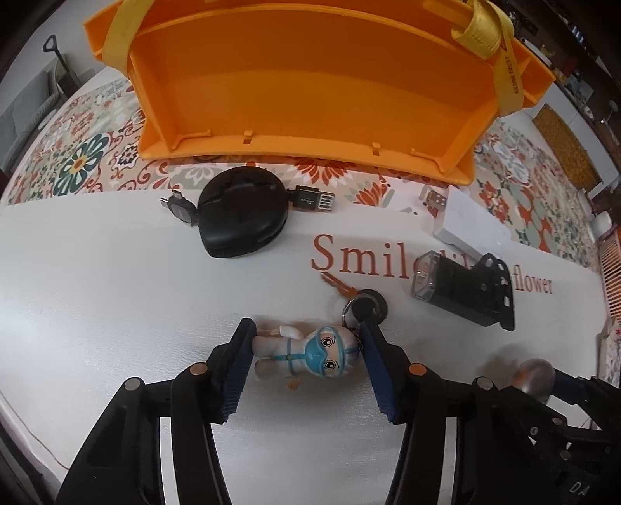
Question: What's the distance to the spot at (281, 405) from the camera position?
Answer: 112 mm

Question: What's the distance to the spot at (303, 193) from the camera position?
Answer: 138 mm

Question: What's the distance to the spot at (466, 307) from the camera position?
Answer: 122 mm

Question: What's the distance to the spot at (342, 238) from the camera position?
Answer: 150 mm

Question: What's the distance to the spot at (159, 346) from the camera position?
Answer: 115 mm

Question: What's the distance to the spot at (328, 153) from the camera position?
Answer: 155 mm

